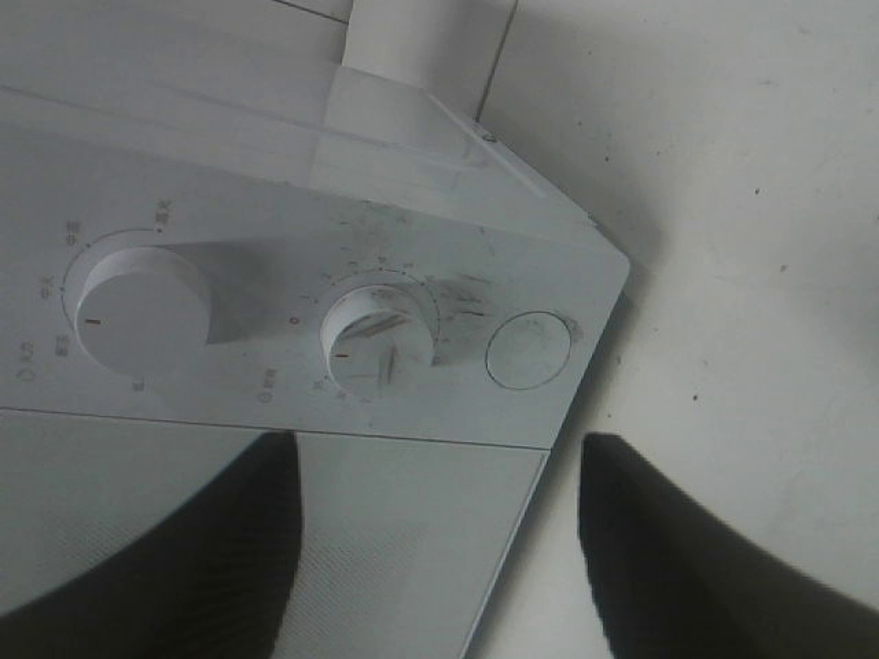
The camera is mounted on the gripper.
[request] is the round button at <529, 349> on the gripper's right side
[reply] yep
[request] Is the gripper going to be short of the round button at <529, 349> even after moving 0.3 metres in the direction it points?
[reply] nope
